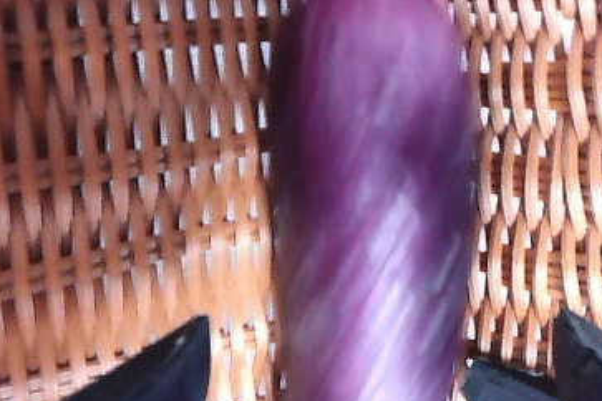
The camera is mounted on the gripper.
Query: I need to know whether the blurred purple eggplant is less than 0.01 m from the hand's fingertips. Format: JSON
Result: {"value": false}
